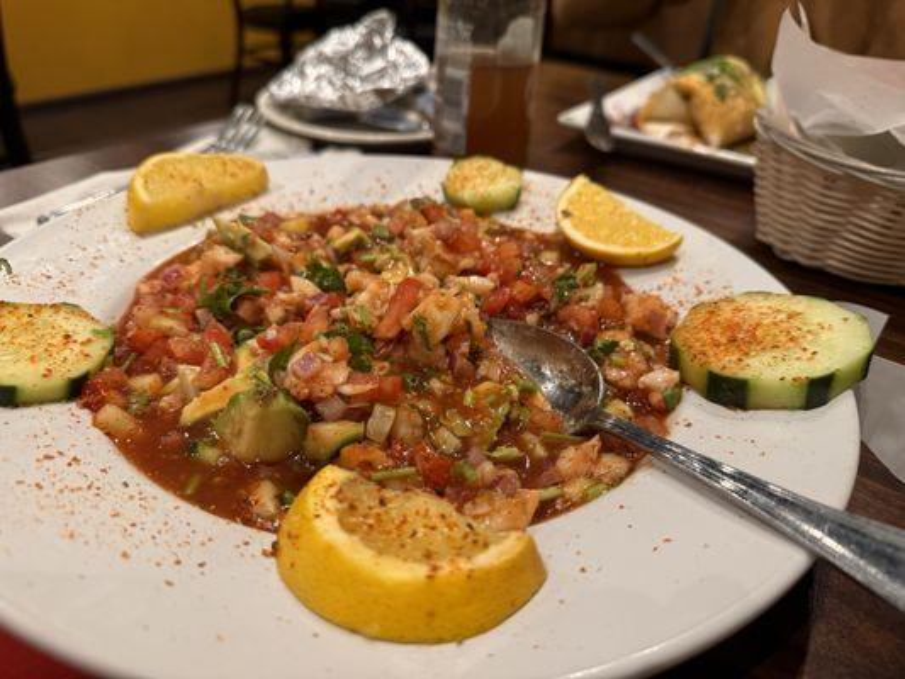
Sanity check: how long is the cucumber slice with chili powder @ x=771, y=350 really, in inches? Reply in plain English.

End to end, the cucumber slice with chili powder @ x=771, y=350 spans about 2.2 inches.

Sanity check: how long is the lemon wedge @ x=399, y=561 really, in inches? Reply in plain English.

End to end, the lemon wedge @ x=399, y=561 spans about 2.3 inches.

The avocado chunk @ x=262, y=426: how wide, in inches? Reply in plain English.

Measured across, the avocado chunk @ x=262, y=426 comes to 1.0 inches.

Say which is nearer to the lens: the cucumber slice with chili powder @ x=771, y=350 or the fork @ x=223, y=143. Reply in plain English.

Of the fork @ x=223, y=143 and the cucumber slice with chili powder @ x=771, y=350, the one nearer the lens is the cucumber slice with chili powder.

